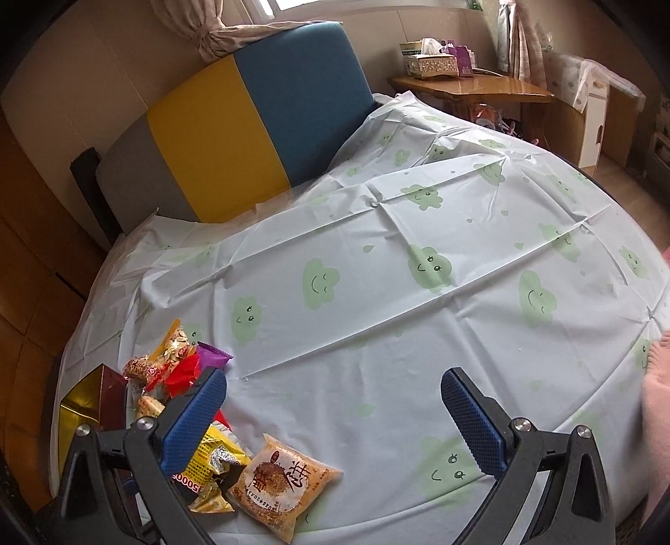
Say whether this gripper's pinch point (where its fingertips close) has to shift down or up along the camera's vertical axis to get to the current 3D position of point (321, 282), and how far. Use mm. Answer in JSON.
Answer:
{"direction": "up", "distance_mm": 48}

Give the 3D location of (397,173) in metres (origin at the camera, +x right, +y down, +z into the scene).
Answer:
(0.102, -0.190, 0.370)

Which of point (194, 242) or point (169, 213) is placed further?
point (169, 213)

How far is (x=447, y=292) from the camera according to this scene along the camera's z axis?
0.24 metres

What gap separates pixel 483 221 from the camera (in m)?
0.27

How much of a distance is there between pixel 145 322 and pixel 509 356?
48.4cm

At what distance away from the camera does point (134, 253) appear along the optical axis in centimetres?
55.3

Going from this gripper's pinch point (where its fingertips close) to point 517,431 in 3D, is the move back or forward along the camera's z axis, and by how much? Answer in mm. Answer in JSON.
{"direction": "back", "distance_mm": 72}

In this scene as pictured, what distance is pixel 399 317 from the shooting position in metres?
0.24

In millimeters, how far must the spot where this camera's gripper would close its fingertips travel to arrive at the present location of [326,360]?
109

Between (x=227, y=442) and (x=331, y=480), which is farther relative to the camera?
(x=227, y=442)

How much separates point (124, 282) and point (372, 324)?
59.9 cm

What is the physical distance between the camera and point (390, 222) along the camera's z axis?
0.31 m

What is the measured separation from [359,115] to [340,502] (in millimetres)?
926

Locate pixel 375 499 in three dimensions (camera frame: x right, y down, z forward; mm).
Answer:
(33, 160, 149)

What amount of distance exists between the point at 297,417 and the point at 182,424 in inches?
6.30

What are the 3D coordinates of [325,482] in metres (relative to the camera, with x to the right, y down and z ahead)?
(-0.006, 0.142, 0.155)

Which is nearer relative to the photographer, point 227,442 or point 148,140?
point 227,442

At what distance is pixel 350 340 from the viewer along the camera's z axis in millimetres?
240

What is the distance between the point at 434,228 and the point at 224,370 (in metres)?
0.29

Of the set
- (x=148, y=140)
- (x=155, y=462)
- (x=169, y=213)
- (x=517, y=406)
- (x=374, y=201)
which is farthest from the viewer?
(x=169, y=213)

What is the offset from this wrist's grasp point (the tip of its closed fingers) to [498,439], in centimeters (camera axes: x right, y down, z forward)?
(5.0, 0.8, -7.2)

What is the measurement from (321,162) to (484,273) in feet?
2.38

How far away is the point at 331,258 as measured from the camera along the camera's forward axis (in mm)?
307

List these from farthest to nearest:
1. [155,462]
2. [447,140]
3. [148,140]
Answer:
[148,140] > [447,140] > [155,462]

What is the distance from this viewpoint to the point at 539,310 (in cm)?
19.0

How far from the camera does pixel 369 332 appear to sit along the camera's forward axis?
239mm
